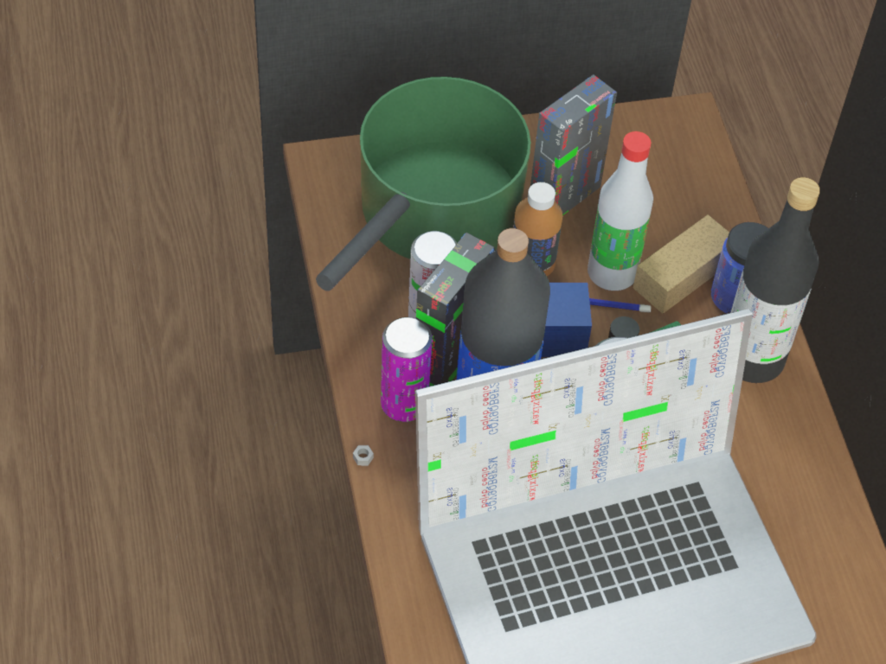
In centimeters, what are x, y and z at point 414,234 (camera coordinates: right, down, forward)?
(-3.4, -11.4, 217.3)

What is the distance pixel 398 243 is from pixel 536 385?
39.3cm

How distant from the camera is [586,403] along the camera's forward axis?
1919 millimetres

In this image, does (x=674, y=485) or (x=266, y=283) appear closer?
(x=674, y=485)

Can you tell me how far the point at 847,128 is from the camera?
248.7 centimetres

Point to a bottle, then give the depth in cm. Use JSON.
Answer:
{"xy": [778, 284], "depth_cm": 198.2}

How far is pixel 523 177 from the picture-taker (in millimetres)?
2173

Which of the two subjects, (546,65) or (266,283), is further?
(266,283)

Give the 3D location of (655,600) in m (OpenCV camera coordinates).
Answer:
(0.223, 0.282, 1.951)

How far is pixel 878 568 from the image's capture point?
199.8 cm

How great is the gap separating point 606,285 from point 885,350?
48.0 centimetres

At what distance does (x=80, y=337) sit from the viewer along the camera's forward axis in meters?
2.936

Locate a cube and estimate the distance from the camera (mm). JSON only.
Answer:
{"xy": [567, 319], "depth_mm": 2098}

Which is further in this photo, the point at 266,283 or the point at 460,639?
the point at 266,283

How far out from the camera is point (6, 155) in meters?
3.149

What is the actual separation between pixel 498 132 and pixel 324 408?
754 mm

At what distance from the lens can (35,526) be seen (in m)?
2.736

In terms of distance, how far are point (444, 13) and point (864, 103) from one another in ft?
1.832

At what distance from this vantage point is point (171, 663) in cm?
261.8
